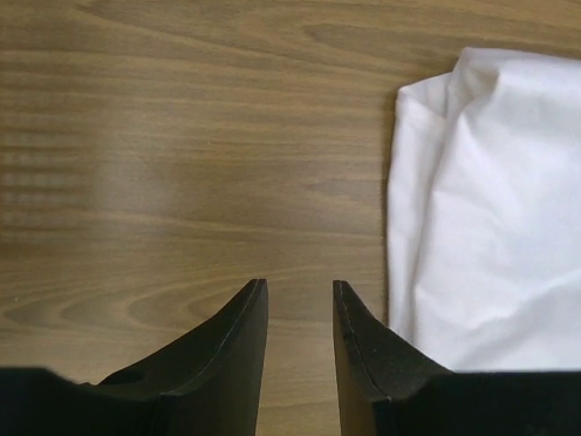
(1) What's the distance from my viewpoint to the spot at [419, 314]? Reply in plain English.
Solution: Roughly 29.7 cm from the viewpoint.
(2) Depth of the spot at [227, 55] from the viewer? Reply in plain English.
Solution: I'd say 27.1 cm.
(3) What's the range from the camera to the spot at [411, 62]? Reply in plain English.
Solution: Around 29.4 cm.
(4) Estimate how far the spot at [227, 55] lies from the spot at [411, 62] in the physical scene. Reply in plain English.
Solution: Estimated: 11.7 cm.
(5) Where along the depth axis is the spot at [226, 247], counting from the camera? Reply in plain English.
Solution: About 28.0 cm from the camera.
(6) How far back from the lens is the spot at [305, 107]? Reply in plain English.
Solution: 28.2 cm.
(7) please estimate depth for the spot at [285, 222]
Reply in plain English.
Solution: About 28.5 cm.
